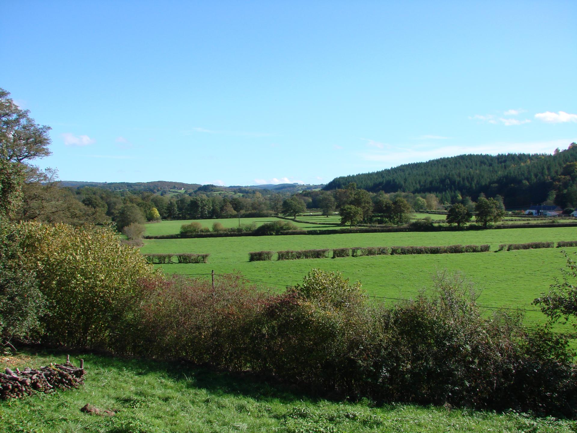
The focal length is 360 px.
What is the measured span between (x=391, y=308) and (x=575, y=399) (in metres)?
5.75

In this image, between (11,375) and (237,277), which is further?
(237,277)

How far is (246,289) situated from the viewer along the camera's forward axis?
617 inches

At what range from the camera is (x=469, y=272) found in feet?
123

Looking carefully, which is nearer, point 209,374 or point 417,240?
point 209,374

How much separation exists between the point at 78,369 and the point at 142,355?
4.33 m

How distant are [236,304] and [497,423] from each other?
29.5 feet

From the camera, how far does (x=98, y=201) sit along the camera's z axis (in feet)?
258

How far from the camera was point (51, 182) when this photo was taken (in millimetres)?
37500

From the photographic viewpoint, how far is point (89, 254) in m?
16.0

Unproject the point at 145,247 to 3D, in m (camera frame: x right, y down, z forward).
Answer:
(-25.02, 5.38, 62.09)

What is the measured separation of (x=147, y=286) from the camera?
49.5 ft

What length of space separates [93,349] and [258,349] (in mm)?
7418

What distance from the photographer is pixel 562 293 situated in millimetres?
13203

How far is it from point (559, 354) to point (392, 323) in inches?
199

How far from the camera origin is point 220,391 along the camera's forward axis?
11.4 m

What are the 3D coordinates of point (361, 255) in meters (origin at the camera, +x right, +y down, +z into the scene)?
(10.04, 5.34, 49.16)

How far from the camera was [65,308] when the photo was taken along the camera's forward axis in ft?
50.2

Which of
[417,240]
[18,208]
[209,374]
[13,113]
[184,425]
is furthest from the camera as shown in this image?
[417,240]

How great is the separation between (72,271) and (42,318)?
2316 mm

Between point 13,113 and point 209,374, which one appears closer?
point 209,374

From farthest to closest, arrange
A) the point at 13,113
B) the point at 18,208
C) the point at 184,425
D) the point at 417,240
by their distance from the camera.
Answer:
the point at 417,240 → the point at 13,113 → the point at 18,208 → the point at 184,425

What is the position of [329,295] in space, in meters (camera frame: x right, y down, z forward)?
(1.60, 3.04, 13.73)
